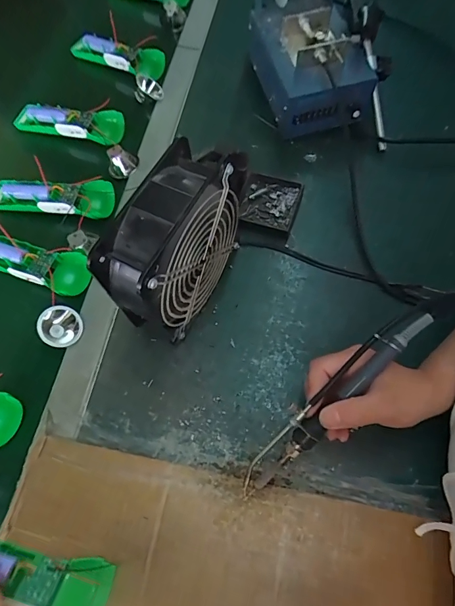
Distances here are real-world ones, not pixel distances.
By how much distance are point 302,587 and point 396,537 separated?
0.285 feet

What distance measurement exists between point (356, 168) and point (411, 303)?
0.180 m

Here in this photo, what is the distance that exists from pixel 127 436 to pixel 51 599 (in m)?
0.132

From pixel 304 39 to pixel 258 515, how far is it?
0.463 metres

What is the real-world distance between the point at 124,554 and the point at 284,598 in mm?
135

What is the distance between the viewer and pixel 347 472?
1.140 ft

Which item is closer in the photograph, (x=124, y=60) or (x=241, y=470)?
(x=241, y=470)

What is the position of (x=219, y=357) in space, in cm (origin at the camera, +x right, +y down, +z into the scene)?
(-0.9, 5.7, 40.2)

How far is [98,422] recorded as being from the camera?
38.3 centimetres

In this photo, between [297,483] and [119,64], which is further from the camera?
[119,64]

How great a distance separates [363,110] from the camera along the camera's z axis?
450 mm

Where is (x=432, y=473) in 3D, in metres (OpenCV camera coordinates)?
(0.180, 0.150, 0.338)

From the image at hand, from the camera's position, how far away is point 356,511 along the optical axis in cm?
33.0

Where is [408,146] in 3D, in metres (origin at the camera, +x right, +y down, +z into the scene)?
(0.208, -0.179, 0.441)

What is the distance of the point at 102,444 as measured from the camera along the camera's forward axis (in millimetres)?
373

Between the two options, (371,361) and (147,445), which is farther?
(147,445)

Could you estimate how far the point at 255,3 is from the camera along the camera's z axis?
0.408 meters

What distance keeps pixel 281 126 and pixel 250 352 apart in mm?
283

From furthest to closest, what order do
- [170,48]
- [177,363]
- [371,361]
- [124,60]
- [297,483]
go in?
1. [170,48]
2. [124,60]
3. [177,363]
4. [297,483]
5. [371,361]

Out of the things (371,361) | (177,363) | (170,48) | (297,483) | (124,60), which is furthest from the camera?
(170,48)

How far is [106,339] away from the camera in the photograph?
0.411m

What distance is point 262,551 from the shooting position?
0.324m

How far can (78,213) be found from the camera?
18.09 inches
